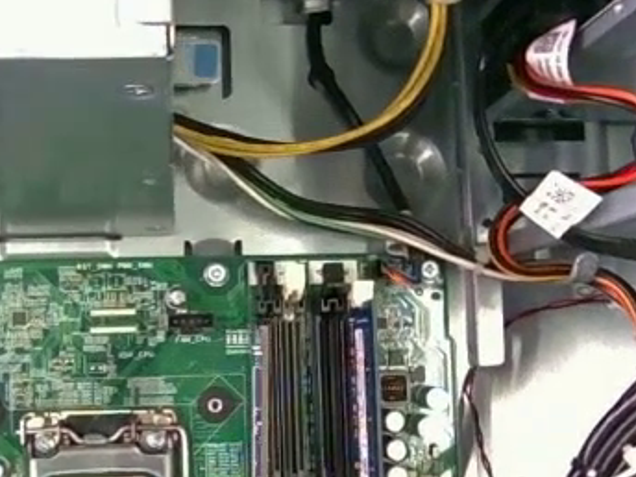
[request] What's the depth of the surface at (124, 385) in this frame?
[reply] 0.231 m.
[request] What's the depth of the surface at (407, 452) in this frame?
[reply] 0.238 m.
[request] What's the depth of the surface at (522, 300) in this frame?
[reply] 0.276 m.
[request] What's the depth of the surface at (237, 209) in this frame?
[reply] 0.259 m.
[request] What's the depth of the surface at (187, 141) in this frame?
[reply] 0.236 m.
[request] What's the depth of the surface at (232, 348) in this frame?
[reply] 0.240 m.
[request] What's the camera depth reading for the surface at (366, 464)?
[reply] 0.221 m.
